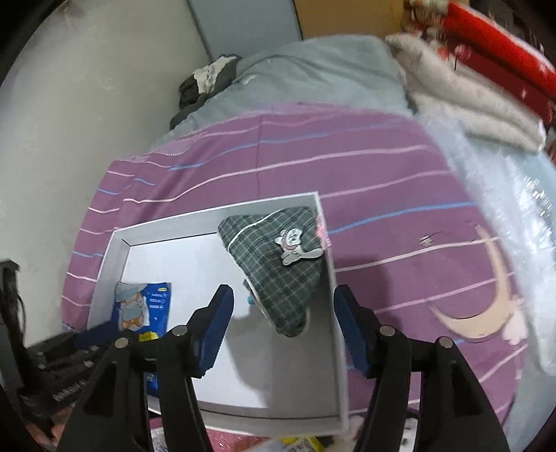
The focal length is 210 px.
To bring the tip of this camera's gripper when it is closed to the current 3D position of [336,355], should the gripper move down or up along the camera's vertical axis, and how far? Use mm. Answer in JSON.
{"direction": "down", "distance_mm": 50}

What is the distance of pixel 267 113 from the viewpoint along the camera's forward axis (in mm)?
273

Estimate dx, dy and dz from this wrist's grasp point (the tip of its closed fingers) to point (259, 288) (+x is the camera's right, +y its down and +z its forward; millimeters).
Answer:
(-17, 0, 12)

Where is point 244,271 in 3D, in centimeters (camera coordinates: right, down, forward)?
(-2.7, 2.7, 15.0)

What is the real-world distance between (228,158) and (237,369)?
9.11 inches

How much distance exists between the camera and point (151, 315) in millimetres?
181

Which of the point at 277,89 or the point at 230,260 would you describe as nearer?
the point at 230,260

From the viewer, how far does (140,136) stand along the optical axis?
0.48 meters

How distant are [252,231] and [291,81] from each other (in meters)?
0.45

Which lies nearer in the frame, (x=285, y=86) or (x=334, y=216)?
(x=334, y=216)

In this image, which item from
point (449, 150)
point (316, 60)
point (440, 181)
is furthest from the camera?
point (316, 60)

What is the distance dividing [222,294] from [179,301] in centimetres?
12.2

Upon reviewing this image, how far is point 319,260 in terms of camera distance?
0.16 meters

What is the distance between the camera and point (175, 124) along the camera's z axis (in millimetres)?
566

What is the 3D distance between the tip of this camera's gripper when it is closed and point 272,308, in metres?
0.02

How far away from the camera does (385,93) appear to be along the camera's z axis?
0.39 m

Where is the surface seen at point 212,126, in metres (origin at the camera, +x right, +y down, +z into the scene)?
(-0.125, -0.192, 0.332)

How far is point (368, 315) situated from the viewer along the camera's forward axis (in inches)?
3.25

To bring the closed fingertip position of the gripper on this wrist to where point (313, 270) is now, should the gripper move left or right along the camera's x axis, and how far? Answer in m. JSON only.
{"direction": "right", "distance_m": 0.022}

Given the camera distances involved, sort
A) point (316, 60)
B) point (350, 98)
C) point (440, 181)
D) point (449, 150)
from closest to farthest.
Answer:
point (440, 181) < point (449, 150) < point (350, 98) < point (316, 60)

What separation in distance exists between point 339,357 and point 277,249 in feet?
0.29

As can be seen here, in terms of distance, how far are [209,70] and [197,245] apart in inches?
28.78

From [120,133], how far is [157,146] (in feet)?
0.60

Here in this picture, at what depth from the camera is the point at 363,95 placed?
1.290ft

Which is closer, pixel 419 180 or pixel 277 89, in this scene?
pixel 419 180

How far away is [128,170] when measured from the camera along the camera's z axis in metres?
0.31

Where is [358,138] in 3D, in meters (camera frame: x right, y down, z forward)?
(0.092, -0.115, 0.227)
